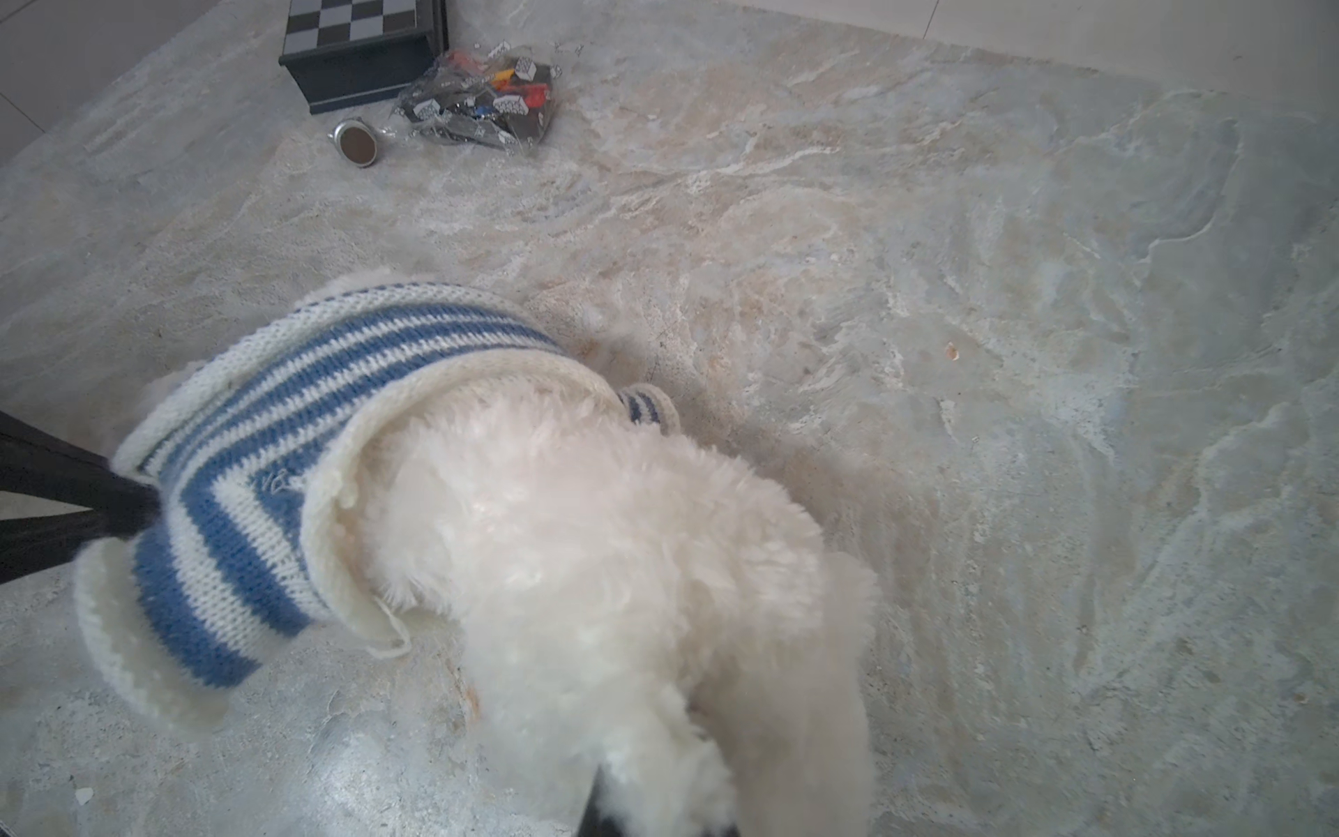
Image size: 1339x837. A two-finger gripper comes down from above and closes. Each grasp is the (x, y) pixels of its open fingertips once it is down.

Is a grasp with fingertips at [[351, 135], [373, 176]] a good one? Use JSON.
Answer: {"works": true}

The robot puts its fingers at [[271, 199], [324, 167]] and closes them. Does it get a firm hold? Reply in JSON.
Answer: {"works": false, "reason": "misses"}

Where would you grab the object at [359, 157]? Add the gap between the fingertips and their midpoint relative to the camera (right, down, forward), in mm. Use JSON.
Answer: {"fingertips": [[319, 170], [407, 141]], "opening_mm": 70, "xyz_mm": [-223, -219, 376]}

